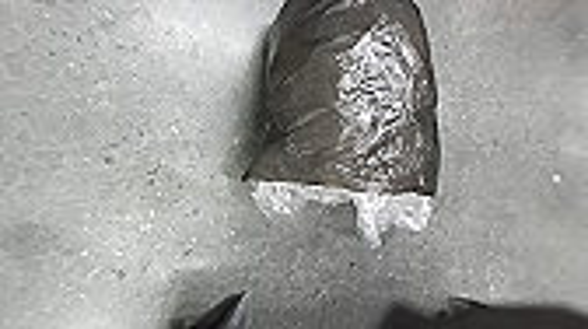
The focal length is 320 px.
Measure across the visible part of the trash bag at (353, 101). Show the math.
Physical size ~ 23.5 cm
Edges: (264, 101), (435, 101)
Apparent size = 435 - 264 = 171 px
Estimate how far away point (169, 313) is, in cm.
52.1
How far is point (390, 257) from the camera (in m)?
0.69
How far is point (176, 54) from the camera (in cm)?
52.0
